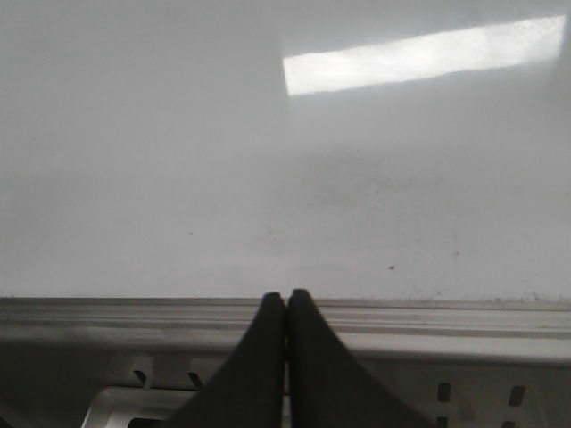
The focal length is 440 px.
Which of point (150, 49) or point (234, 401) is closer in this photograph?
point (234, 401)

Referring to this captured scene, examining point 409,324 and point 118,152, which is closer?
point 409,324

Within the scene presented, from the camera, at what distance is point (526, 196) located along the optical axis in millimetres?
198

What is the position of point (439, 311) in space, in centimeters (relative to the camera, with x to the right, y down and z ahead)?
(7.0, 5.0, 20.4)

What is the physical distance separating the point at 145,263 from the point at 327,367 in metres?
0.162

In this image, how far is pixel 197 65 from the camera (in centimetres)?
25.1

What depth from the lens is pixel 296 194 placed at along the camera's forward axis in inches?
8.54

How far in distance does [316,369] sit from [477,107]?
0.592ft

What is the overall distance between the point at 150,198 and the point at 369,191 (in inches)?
4.42

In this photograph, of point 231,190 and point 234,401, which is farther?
point 231,190

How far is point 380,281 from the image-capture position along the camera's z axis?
205mm

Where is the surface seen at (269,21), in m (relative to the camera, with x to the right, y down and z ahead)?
(-0.011, -0.107, 0.257)

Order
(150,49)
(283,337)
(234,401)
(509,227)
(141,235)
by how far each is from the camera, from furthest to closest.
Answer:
(150,49), (141,235), (509,227), (283,337), (234,401)

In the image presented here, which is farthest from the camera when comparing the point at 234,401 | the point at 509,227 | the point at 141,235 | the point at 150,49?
the point at 150,49

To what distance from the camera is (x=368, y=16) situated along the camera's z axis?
250mm

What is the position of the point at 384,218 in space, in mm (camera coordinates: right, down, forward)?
(45, 6, 206)

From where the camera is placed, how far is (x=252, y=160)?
0.226m

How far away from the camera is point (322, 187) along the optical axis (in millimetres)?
216

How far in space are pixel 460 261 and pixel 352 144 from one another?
2.99 inches

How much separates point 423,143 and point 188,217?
122mm

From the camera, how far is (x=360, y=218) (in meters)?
0.208

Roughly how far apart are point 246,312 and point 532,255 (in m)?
0.131

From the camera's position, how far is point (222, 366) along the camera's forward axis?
3.03 inches
